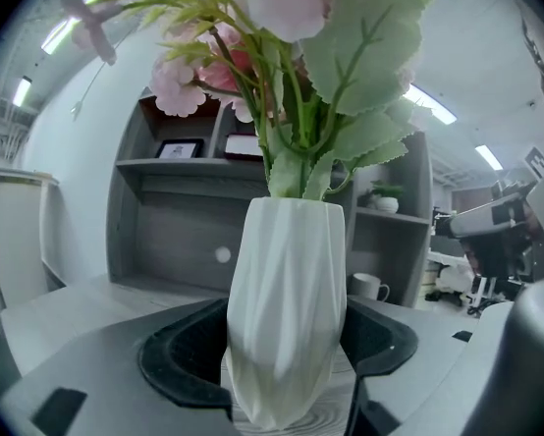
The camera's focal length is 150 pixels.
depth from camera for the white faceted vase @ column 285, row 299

about 5.7 cm

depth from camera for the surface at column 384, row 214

about 28.1 cm

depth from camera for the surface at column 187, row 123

about 41.9 cm

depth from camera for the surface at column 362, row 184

about 42.4 cm

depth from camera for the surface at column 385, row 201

about 32.6 cm

